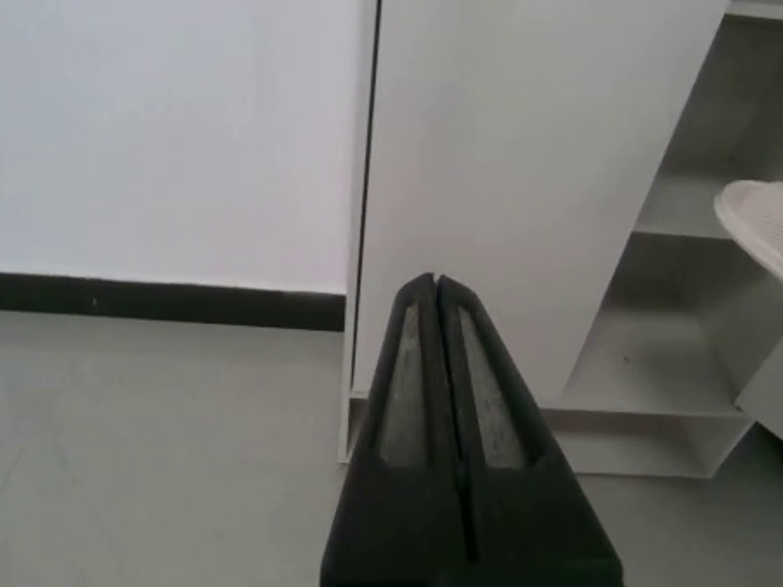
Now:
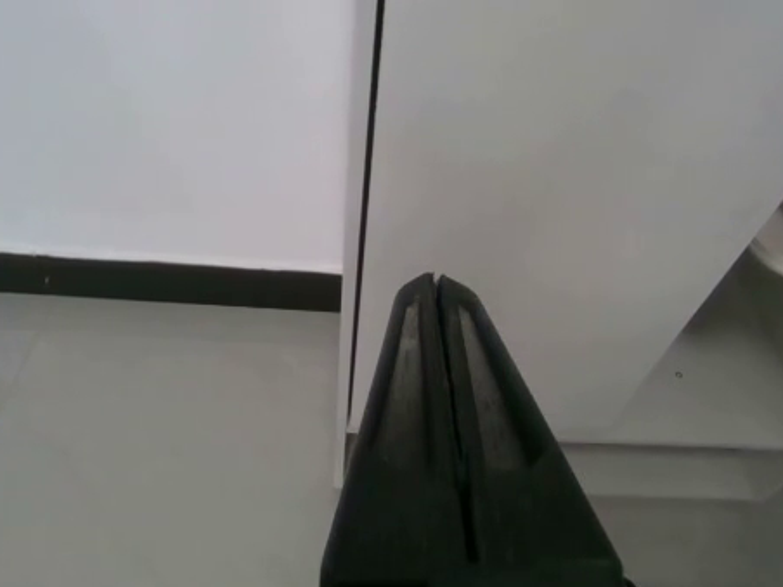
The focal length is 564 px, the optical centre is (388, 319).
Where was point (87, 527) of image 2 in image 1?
[131, 492]
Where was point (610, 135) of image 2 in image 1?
[530, 139]
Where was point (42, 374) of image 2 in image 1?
[91, 376]
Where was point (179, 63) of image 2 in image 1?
[224, 120]
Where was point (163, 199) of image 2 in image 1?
[201, 230]
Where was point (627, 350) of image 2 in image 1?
[567, 312]
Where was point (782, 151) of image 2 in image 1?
[644, 149]
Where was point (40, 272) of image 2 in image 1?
[91, 294]
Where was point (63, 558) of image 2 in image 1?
[110, 516]
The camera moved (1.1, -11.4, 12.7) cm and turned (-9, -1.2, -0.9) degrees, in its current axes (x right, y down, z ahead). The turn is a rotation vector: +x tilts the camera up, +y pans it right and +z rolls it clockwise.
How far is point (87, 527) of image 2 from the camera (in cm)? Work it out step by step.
Same point in image 1: (131, 492)
Lens distortion: small
Without the rotation = (131, 492) rotated by (9, 1.2, 0.9) degrees = (152, 394)
Shift in y = 394 - 527 = -133 px
Pixels from centre = 394 - 319 = 75 px
Depth = (focal length × move down - pixels from centre × move ahead) / shift = (564 × (-11.4) - 75 × 12.7) / (-133) = (-6429.6 - 952.5) / (-133) = -7382.1 / (-133) = 55.5 cm
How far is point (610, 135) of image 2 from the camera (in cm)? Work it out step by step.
Same point in image 1: (530, 139)
Lens distortion: small
Without the rotation = (530, 139) rotated by (9, 1.2, 0.9) degrees = (556, 37)
Shift in y = 37 - 135 = -98 px
Pixels from centre = 37 - 319 = -282 px
Depth = (focal length × move down - pixels from centre × move ahead) / shift = (564 × (-11.4) - (-282) × 12.7) / (-98) = (-6429.6 - (-3581.4)) / (-98) = -2848.2 / (-98) = 29.1 cm
